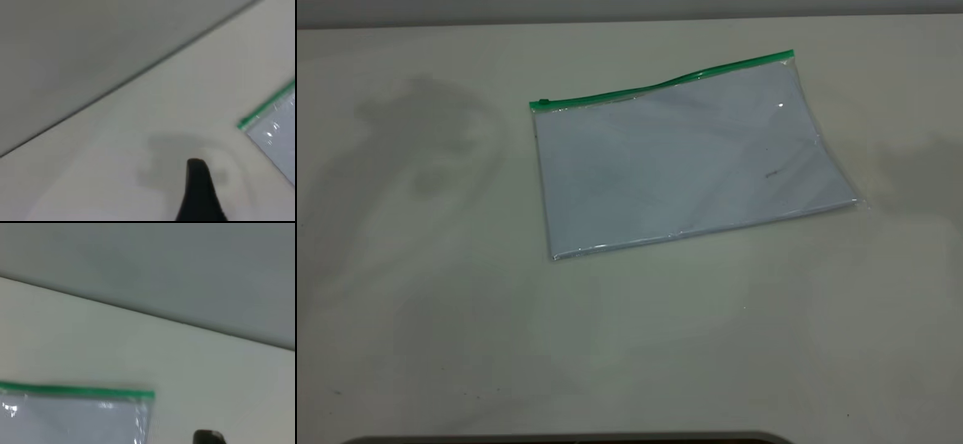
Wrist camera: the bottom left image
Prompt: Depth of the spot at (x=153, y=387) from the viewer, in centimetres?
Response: 64.4cm

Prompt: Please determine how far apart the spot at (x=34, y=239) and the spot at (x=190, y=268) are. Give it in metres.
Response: 0.207m

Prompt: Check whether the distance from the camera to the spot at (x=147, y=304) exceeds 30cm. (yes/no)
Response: Yes

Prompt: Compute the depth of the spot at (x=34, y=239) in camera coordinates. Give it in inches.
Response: 23.1in

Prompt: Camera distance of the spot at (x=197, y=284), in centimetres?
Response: 58.3cm

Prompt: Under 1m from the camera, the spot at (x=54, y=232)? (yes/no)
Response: Yes

